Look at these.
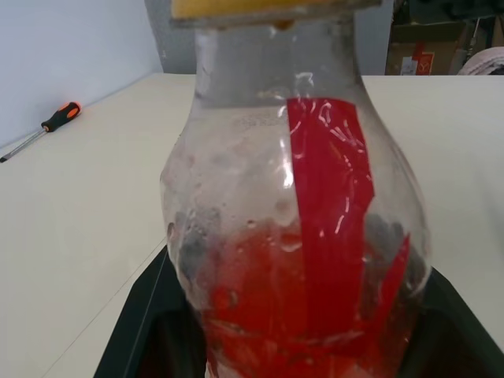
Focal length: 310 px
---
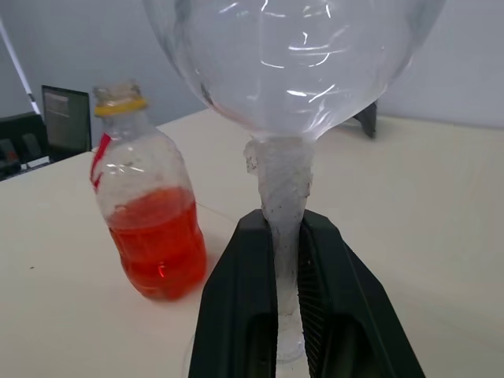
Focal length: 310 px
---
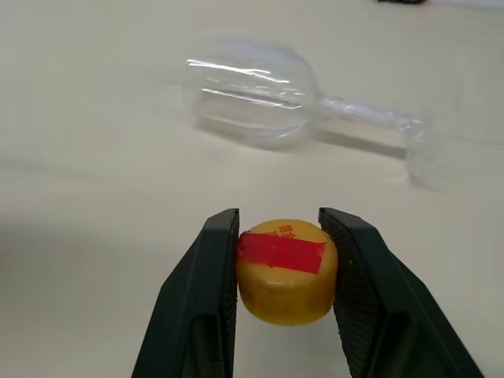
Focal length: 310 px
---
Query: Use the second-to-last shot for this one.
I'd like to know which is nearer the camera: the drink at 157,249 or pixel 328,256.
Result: pixel 328,256
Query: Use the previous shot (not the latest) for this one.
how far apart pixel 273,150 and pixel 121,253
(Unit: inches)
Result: 7.0
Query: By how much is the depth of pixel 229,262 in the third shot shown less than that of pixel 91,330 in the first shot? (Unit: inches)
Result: 5.6
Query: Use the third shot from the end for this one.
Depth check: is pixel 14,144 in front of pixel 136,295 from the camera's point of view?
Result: no
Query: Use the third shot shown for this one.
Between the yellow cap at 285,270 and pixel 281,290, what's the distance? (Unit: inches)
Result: 0.2
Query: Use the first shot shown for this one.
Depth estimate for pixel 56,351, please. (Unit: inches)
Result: 7.9
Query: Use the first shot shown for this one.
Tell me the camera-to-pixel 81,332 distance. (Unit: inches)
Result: 8.3
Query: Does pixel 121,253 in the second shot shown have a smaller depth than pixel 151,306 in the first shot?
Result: no
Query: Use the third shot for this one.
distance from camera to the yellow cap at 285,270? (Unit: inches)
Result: 2.9
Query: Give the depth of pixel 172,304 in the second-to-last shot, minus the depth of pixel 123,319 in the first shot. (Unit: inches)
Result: 7.0
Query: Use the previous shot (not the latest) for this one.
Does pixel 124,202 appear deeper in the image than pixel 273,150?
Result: yes
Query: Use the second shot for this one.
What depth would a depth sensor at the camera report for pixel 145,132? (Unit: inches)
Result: 7.7
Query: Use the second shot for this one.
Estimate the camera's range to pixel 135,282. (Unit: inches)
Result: 8.9
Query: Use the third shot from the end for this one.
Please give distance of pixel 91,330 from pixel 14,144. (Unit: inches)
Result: 18.7
